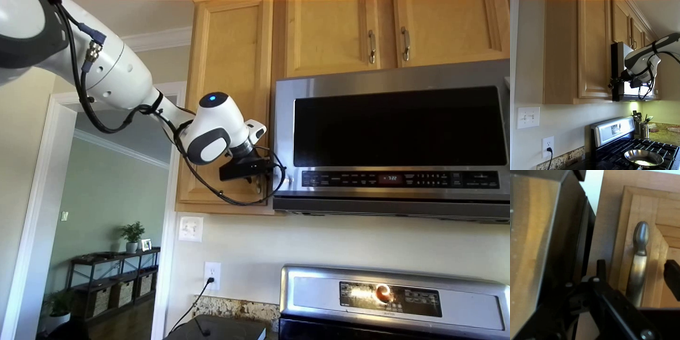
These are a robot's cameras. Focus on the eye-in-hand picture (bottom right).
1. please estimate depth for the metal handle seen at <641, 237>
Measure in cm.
It's about 16.7 cm away.
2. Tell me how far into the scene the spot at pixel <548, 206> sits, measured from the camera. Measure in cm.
I'd estimate 10.5 cm.
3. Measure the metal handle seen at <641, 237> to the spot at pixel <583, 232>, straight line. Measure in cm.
I get 5.7 cm.
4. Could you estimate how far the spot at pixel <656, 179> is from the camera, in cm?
About 19.7 cm from the camera.
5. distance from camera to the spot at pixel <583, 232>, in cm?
Around 16.2 cm.
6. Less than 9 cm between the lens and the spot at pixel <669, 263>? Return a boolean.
False
